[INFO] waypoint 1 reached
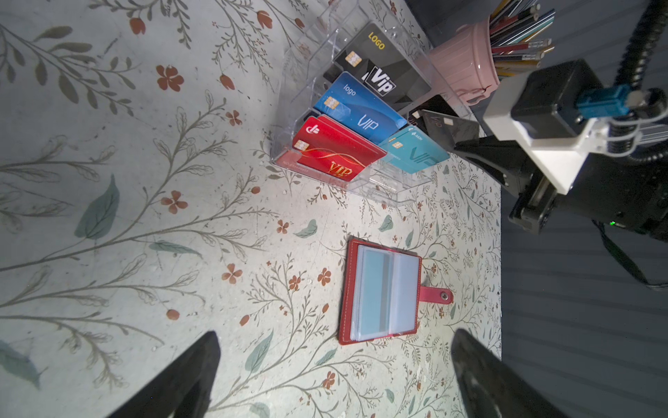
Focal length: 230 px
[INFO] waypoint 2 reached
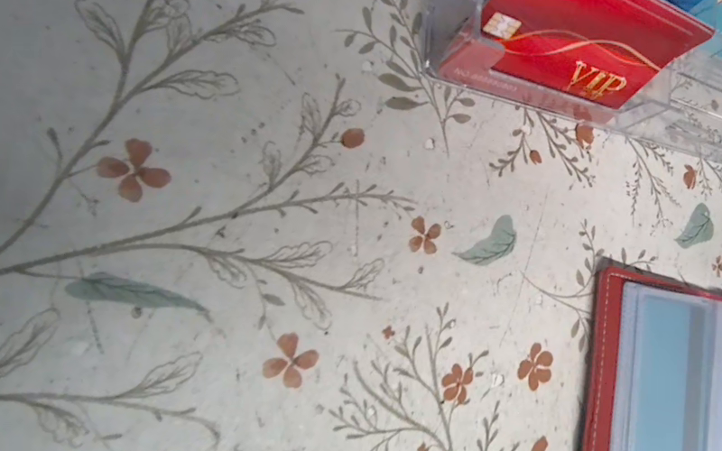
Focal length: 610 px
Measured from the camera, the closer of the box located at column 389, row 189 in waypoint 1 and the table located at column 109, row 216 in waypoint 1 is the table.
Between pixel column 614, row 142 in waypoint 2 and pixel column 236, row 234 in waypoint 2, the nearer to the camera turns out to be pixel column 236, row 234 in waypoint 2.
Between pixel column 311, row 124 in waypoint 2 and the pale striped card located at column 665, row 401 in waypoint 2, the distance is 18.5 cm.
